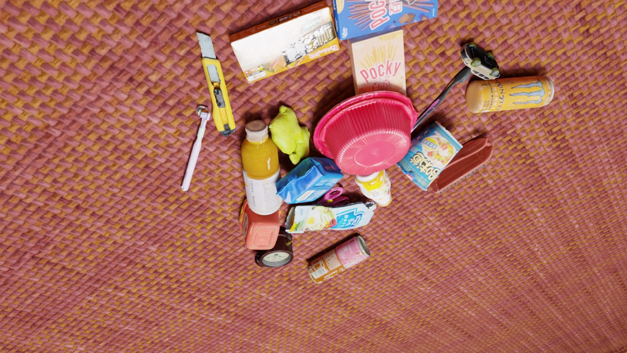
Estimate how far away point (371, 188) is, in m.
0.88
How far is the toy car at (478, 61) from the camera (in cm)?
76.8
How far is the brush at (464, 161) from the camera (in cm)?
91.6
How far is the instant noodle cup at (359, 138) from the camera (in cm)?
79.6
